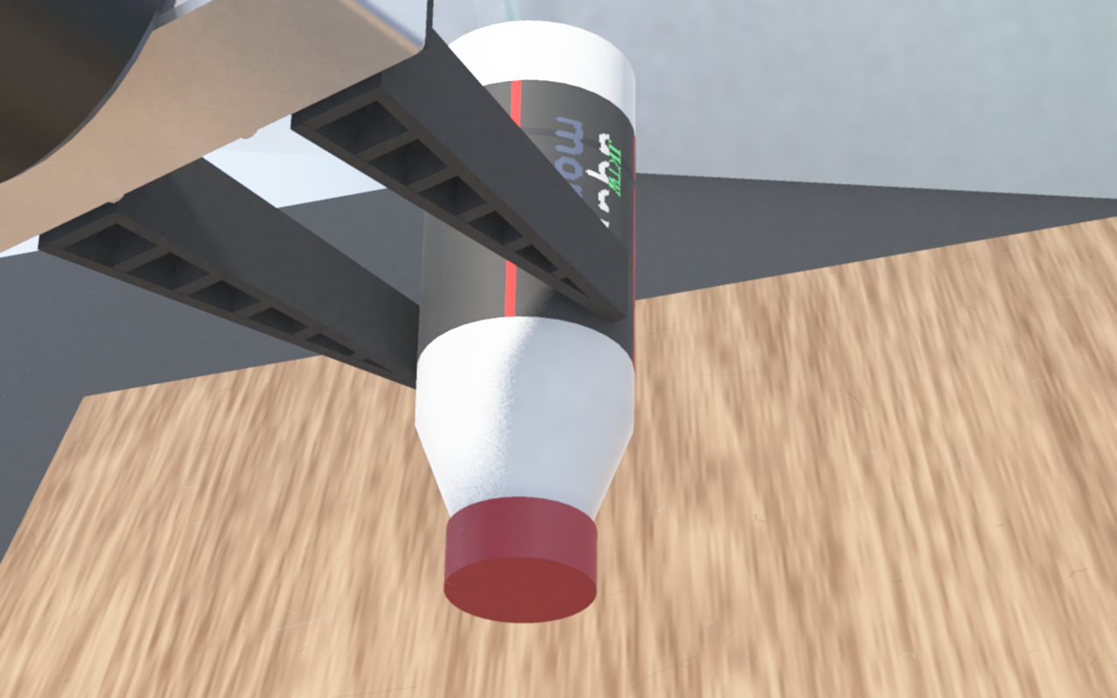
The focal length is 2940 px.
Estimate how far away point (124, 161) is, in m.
0.527
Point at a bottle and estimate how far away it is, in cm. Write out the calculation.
Location: (529, 346)
Edge pixels: (419, 320), (635, 324)
Size in pixels = √((635 - 419)² + (324 - 320)²) = 216 px
True size ≈ 4.4 cm
Distance = focal length · true size / size in pixels = 2940 · 4.4 / 216 = 59.9 cm
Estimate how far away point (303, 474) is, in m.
1.217
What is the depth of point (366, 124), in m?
0.534
